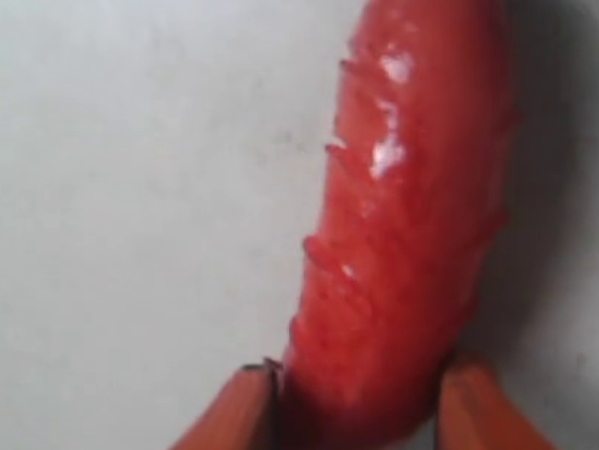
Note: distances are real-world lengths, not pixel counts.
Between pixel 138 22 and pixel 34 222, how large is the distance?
0.050 m

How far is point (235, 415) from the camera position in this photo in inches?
3.92

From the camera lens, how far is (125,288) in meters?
0.158

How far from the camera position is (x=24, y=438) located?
178 millimetres

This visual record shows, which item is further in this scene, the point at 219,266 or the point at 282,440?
the point at 219,266

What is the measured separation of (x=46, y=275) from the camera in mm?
164

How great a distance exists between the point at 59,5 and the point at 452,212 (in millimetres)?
92

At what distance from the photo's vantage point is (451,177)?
95mm

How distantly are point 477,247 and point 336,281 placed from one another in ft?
0.068

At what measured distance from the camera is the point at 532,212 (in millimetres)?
125

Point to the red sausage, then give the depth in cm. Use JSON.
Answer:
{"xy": [403, 196], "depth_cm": 9.6}

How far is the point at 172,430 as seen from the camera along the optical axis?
16.3 centimetres

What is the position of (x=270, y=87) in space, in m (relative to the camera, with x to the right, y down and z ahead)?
(-0.005, -0.026, 0.136)

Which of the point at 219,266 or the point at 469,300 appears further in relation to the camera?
the point at 219,266

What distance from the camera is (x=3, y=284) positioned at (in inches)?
6.61

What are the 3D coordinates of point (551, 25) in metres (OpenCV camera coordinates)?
(0.042, -0.033, 0.117)

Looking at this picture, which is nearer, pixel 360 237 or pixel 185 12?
pixel 360 237

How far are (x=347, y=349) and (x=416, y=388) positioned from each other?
0.013 metres
